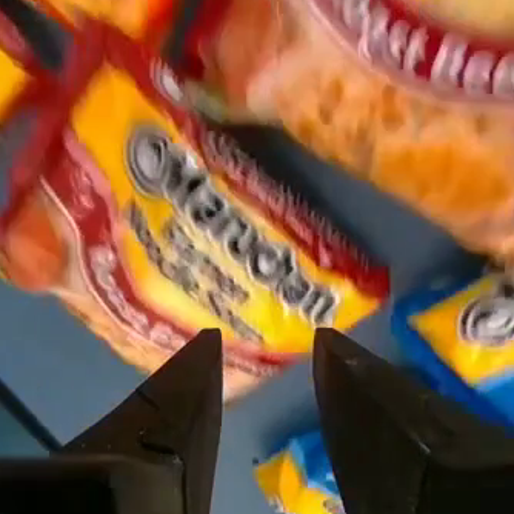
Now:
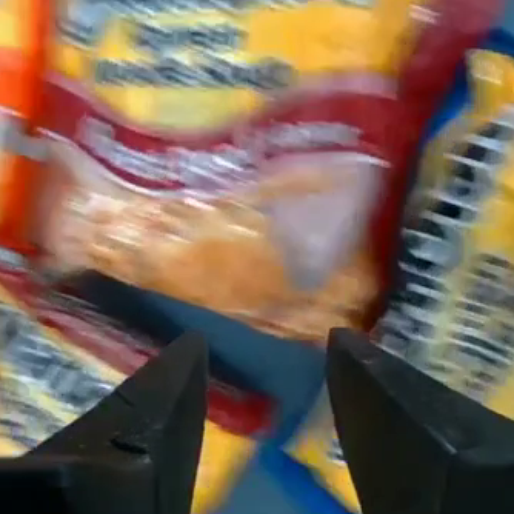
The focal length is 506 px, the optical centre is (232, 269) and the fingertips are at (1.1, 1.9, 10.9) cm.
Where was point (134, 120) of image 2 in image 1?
out of view
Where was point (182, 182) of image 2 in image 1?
[428, 79]
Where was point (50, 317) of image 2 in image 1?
[221, 169]
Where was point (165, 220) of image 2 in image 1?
[393, 111]
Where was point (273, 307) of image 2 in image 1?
[482, 224]
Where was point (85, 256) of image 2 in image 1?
[277, 113]
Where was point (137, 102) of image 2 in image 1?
out of view
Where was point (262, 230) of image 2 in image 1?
[511, 158]
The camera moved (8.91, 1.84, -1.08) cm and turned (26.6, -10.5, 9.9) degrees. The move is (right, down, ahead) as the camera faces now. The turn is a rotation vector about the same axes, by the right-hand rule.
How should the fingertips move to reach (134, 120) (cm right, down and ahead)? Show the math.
In image 1: out of view, so can't triangulate
Depth ≈ 14.8 cm
Right of the camera = (x − centre x) × depth / focal length = (134 − 232) × 14.8 / 506 = -2.9 cm
Down from the camera = (y − centre y) × depth / focal length = (120 − 269) × 14.8 / 506 = -4.4 cm
Offset = (right, down, depth) − fingertips = (-2.9, -4.4, 14.8) − (1.1, 1.9, 10.9) = (-4.0, -6.3, 3.9) cm
Between the fingers? no
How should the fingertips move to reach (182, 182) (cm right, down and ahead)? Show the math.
In image 1: (428, 79)
Lens distortion: small
Corrected for the turn = (428, 79) rotated by (-26.6, 10.5, -9.9) degrees = (507, 278)
Parallax in x = 507 − 182 = 325 px
Pixels from centre = 507 − 232 = 275 px
Depth = (focal length × move right − pixels from centre × move ahead) / parallax = (506 × 8.91 − 275 × (-1.08)) / 325 = (4508.46 − (-297)) / 325 = 4805.46 / 325 = 14.8 cm
Right of the camera = (x − centre x) × depth / focal length = (182 − 232) × 14.8 / 506 = -1.5 cm
Down from the camera = (y − centre y) × depth / focal length = (182 − 269) × 14.8 / 506 = -2.5 cm
Offset = (right, down, depth) − fingertips = (-1.5, -2.5, 14.8) − (1.1, 1.9, 10.9) = (-2.6, -4.4, 3.9) cm
Between the fingers? no
